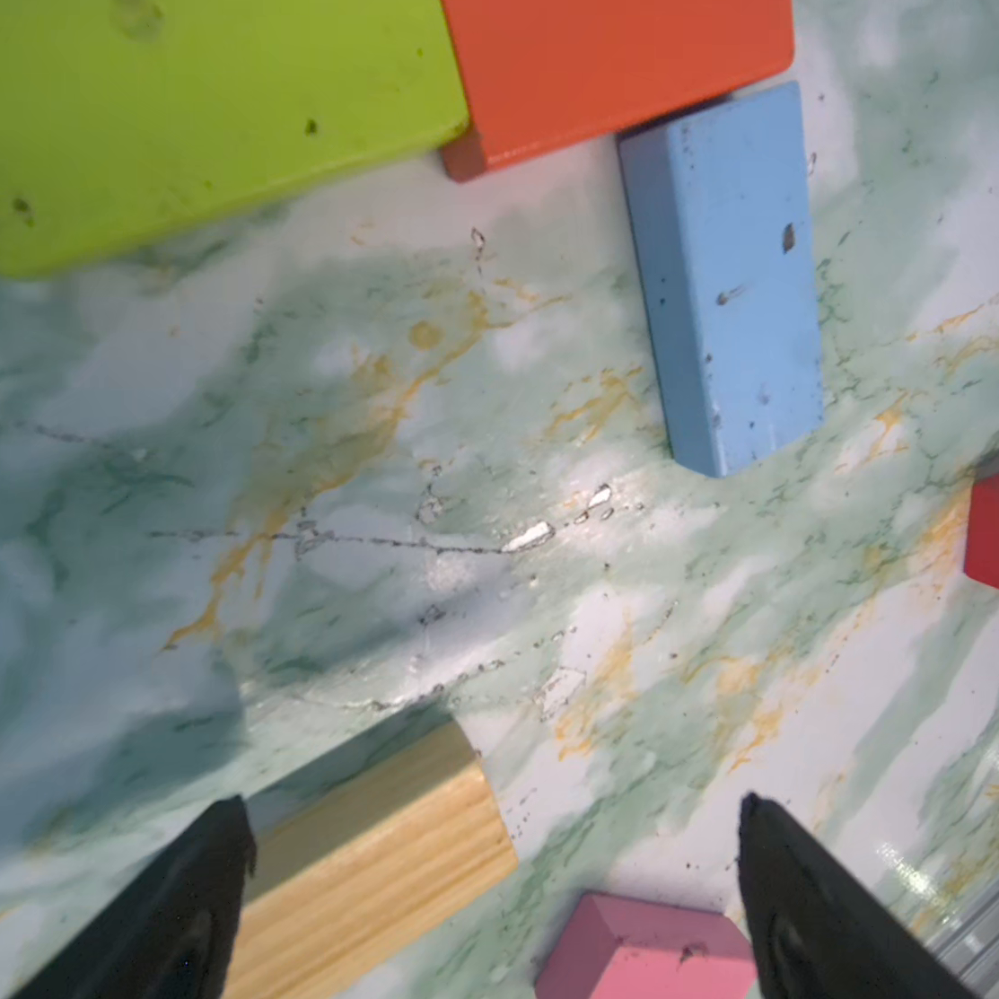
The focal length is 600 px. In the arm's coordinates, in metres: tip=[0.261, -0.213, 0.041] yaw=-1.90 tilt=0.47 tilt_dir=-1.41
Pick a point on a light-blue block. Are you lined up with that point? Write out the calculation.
Light-blue block: pixel (730, 285)
Going straight down, the gripper lands at: (434, 749)
Offset right in the image ≈ 0.053 m
Offset up in the image ≈ 0.079 m
Image right, in the arm's axes = (cos(yaw), sin(yaw)) = (cos(-1.90), sin(-1.90)) = (-0.323, -0.946)
Image up, in the arm's axes = (-sin(yaw), cos(yaw)) = (0.946, -0.323)
Move = offset right * image right + offset up * image up = 0.053 * (-0.323, -0.946) + 0.079 * (0.946, -0.323) = (0.058, -0.076) m
Goal = tip + move = (0.261, -0.213) + (0.058, -0.076) = (0.319, -0.289) m
Length of the move = sqrt(0.058^2 + (-0.076)^2) = 0.096 m
Lined up (within 0.02 m)? 0.096 >= 0.02, so no
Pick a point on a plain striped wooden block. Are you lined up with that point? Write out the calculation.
Plain striped wooden block: pixel (366, 882)
Going straight down, the gripper lands at: (434, 749)
Offset right in the image ≈ -0.015 m
Offset up in the image ≈ -0.020 m
Image right, in the arm's axes = (cos(yaw), sin(yaw)) = (cos(-1.90), sin(-1.90)) = (-0.323, -0.946)
Image up, in the arm's axes = (-sin(yaw), cos(yaw)) = (0.946, -0.323)
Move = offset right * image right + offset up * image up = -0.015 * (-0.323, -0.946) + (-0.020) * (0.946, -0.323) = (-0.014, 0.021) m
Goal = tip + move = (0.261, -0.213) + (-0.014, 0.021) = (0.247, -0.192) m
Length of the move = sqrt((-0.014)^2 + 0.021^2) = 0.025 m
Lined up (within 0.02 m)? 0.025 >= 0.02, so no
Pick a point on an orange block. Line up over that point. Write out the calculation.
Orange block: pixel (609, 61)
Going straight down, the gripper lands at: (434, 749)
Offset right in the image ≈ 0.025 m
Offset up in the image ≈ 0.107 m
Image right, in the arm's axes = (cos(yaw), sin(yaw)) = (cos(-1.90), sin(-1.90)) = (-0.323, -0.946)
Image up, in the arm's axes = (-sin(yaw), cos(yaw)) = (0.946, -0.323)
Move = offset right * image right + offset up * image up = 0.025 * (-0.323, -0.946) + 0.107 * (0.946, -0.323) = (0.093, -0.058) m
Goal = tip + move = (0.261, -0.213) + (0.093, -0.058) = (0.354, -0.271) m
Length of the move = sqrt(0.093^2 + (-0.058)^2) = 0.110 m
Lined up before the move (within 0.02 m)? 0.110 >= 0.02, so no
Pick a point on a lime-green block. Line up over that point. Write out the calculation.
Lime-green block: pixel (151, 109)
Going straight down, the gripper lands at: (434, 749)
Offset right in the image ≈ -0.035 m
Offset up in the image ≈ 0.095 m
Image right, in the arm's axes = (cos(yaw), sin(yaw)) = (cos(-1.90), sin(-1.90)) = (-0.323, -0.946)
Image up, in the arm's axes = (-sin(yaw), cos(yaw)) = (0.946, -0.323)
Move = offset right * image right + offset up * image up = -0.035 * (-0.323, -0.946) + 0.095 * (0.946, -0.323) = (0.101, 0.002) m
Goal = tip + move = (0.261, -0.213) + (0.101, 0.002) = (0.362, -0.211) m
Length of the move = sqrt(0.101^2 + 0.002^2) = 0.101 m
Lined up before the move (within 0.02 m)? 0.101 >= 0.02, so no
